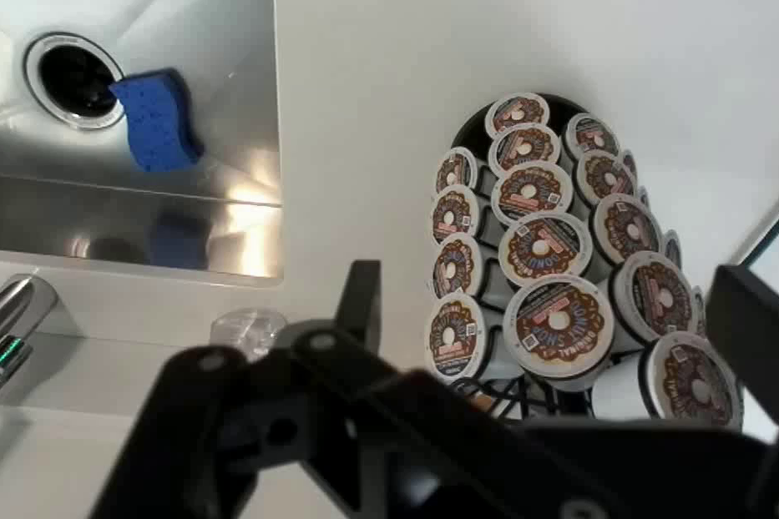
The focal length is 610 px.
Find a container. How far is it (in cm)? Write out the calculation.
Pixel: (559, 315)
Edges: (513, 299), (607, 356)
Apparent size = √((607 − 513)² + (356 − 299)²) = 110 px
Actual size ≈ 5.0 cm
Distance from the camera = focal length × actual size / apparent size = 610 × 5.0 / 110 = 27.7 cm
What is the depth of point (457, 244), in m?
0.376
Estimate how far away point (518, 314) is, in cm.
28.8
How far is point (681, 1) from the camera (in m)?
0.471
